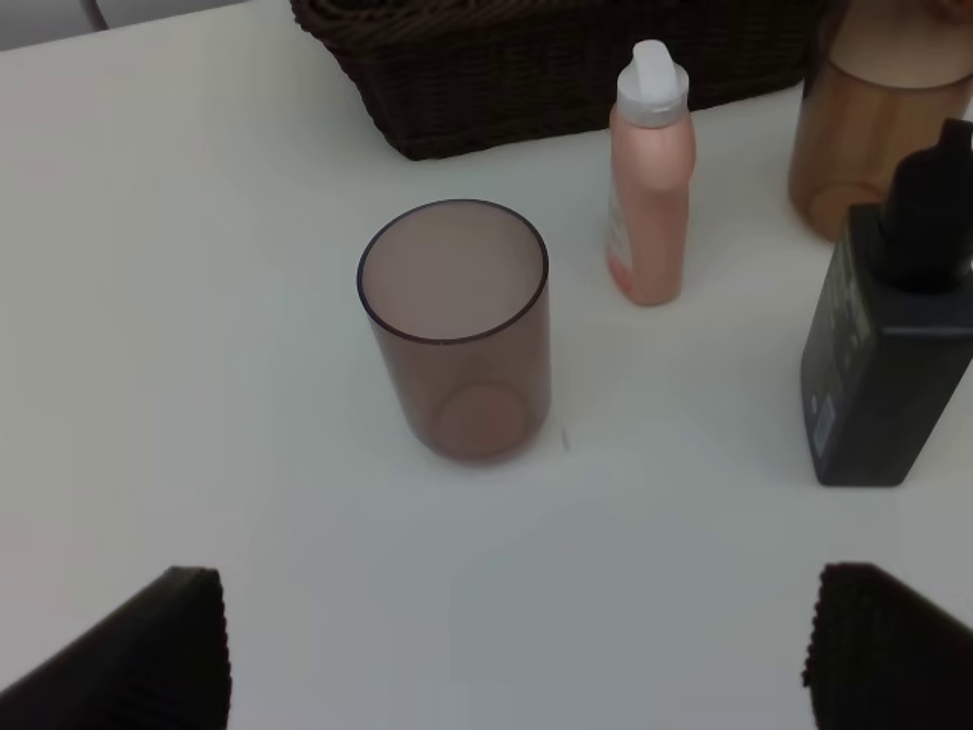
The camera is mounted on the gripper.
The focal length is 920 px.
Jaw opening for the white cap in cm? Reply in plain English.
2.7 centimeters
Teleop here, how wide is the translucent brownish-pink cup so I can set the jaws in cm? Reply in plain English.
6.8 centimeters or so.
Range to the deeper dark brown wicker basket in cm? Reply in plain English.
I'd estimate 46.7 centimeters.
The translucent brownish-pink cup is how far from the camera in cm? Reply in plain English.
Somewhere near 38.2 centimeters.
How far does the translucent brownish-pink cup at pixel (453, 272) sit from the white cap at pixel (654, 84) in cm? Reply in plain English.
About 10.8 centimeters.
